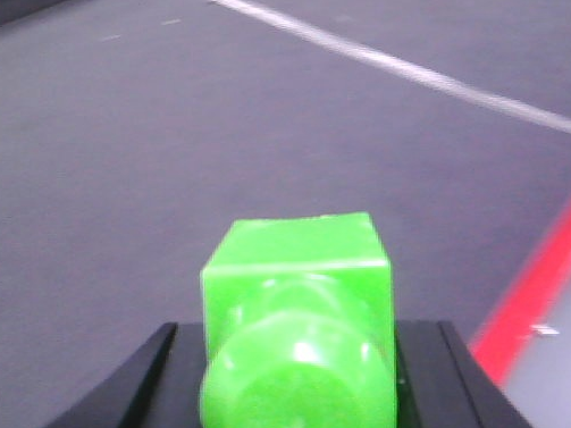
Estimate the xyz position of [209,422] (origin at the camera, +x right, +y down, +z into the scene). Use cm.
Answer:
(-1.1, 3.1, 8.5)

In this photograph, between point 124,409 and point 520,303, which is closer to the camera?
point 124,409

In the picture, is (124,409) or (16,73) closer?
(124,409)

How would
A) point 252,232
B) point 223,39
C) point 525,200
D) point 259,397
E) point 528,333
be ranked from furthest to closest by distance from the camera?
point 223,39 → point 525,200 → point 528,333 → point 252,232 → point 259,397

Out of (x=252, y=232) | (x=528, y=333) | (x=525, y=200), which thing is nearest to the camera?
(x=252, y=232)

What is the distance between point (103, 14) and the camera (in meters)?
1.023

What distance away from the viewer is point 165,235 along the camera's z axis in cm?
59.8

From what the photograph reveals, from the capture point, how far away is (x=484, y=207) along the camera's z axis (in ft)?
1.959

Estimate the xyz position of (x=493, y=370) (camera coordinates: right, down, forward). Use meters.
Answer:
(0.167, 0.126, 0.455)

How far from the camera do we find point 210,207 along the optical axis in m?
0.625

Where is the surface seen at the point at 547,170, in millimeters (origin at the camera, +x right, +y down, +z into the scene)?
(295, -49, 632)

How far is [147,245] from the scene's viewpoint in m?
0.590

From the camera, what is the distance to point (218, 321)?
9.7cm

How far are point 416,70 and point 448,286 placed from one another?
0.391 metres

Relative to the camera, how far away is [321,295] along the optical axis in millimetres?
92

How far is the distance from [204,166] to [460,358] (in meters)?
0.601

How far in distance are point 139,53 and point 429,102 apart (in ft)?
1.521

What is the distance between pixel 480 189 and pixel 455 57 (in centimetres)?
29.1

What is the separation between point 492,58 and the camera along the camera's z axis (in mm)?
814

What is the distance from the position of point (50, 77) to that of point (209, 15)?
0.293 meters

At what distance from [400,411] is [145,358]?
0.044 meters

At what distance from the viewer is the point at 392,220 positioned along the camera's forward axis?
23.27 inches

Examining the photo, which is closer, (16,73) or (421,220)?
(421,220)
